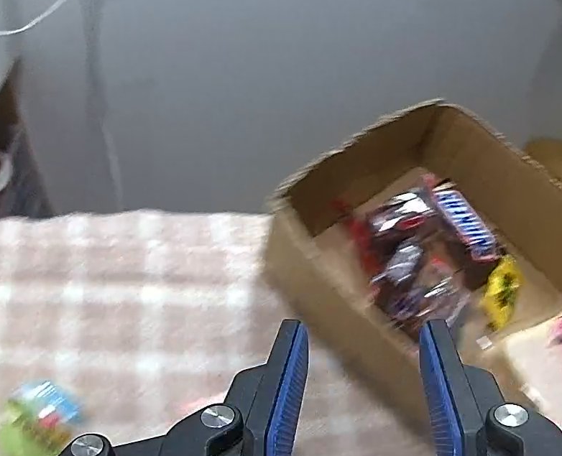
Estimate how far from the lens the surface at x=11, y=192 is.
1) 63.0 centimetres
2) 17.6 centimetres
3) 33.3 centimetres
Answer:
1) 63.0 centimetres
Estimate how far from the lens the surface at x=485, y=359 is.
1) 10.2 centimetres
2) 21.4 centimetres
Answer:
2) 21.4 centimetres
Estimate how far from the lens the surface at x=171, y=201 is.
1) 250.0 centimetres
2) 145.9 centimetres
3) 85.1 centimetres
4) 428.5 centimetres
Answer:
3) 85.1 centimetres
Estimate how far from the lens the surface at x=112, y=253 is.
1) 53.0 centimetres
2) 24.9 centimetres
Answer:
2) 24.9 centimetres
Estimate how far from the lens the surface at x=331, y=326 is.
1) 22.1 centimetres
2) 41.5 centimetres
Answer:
1) 22.1 centimetres
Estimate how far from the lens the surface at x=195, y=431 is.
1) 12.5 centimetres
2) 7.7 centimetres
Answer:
2) 7.7 centimetres
